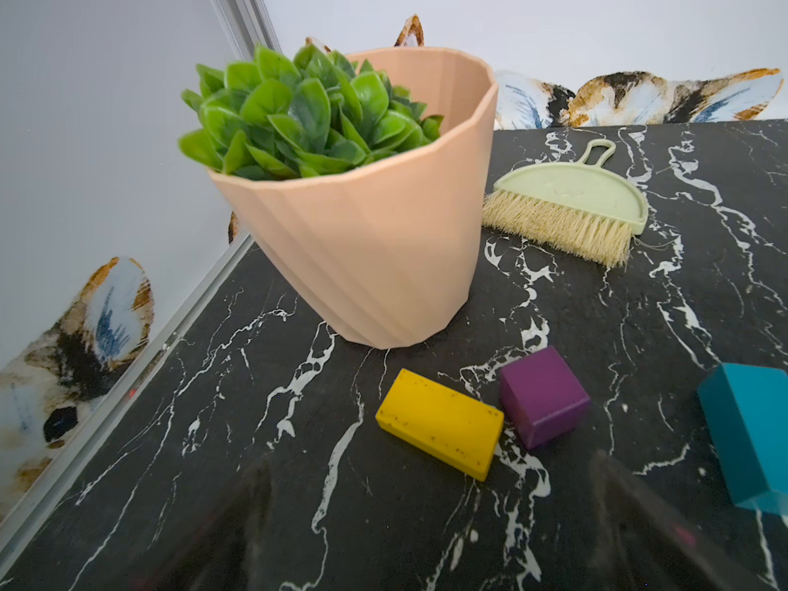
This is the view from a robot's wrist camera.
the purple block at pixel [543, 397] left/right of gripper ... right
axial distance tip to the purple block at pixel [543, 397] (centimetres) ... 4.9
